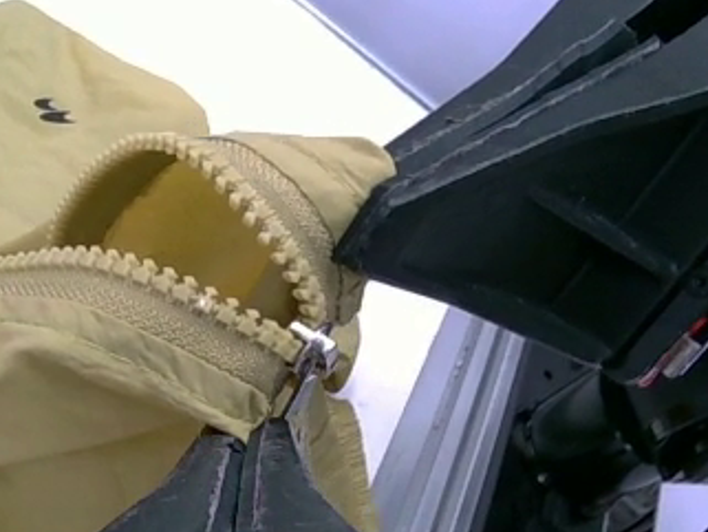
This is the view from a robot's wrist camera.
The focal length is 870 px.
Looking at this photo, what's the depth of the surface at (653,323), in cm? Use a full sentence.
The z-distance from the camera to the surface at (653,323) is 17.9 cm.
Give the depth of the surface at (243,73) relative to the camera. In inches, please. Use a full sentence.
In camera coordinates, the surface at (243,73) has a depth of 20.4 in.
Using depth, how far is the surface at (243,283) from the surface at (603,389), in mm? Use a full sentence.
From the surface at (243,283) to the surface at (603,389) it is 311 mm.
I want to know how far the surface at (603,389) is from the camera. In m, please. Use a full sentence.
The surface at (603,389) sits 0.416 m from the camera.
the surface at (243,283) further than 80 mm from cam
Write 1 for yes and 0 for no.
1
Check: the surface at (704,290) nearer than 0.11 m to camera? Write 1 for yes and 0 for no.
0
